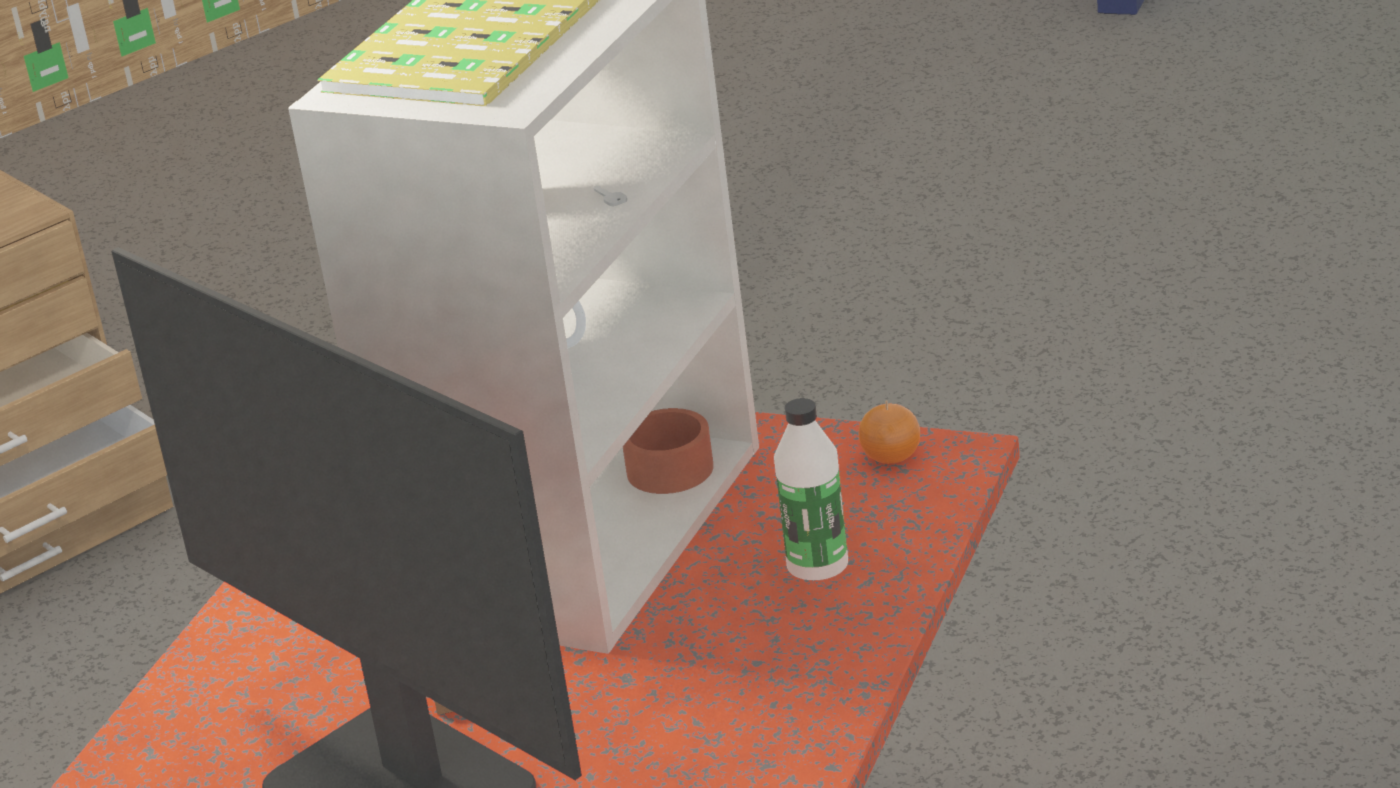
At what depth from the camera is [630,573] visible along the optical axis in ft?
9.048

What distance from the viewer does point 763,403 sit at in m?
4.544

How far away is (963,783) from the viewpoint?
365.3 centimetres

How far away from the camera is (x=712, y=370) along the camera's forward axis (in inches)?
114.74

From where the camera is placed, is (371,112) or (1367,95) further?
(1367,95)

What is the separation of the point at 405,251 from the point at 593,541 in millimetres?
329

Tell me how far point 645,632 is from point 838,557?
20.6 centimetres

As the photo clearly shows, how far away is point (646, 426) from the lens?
2.925 metres

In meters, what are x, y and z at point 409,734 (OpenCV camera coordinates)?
(-0.259, 0.303, 2.475)

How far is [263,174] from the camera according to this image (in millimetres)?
5521

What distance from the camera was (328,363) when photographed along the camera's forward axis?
226.4 centimetres

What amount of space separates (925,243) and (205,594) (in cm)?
147.4

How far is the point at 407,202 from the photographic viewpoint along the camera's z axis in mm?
2482

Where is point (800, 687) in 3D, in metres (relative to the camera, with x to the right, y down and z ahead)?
(0.094, 0.273, 2.590)

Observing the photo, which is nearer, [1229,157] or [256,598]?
[256,598]

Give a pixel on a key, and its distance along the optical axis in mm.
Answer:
(611, 197), 2656 mm

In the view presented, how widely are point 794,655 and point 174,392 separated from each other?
0.630m

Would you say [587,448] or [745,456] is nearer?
[587,448]
